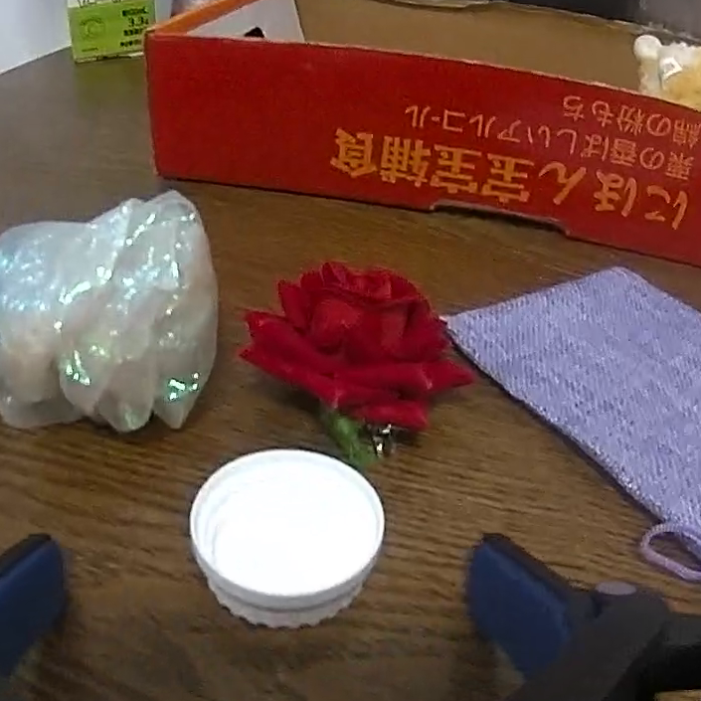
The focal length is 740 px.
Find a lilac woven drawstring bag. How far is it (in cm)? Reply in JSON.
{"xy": [685, 414], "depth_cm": 20.0}
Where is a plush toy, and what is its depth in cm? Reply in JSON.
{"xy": [700, 76], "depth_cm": 25.1}
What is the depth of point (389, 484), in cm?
18.6
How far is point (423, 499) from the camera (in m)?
0.181
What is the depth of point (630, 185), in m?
0.274
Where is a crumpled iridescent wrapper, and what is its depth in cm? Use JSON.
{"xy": [93, 324], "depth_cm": 16.7}
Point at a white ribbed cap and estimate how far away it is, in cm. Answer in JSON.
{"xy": [287, 538], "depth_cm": 15.2}
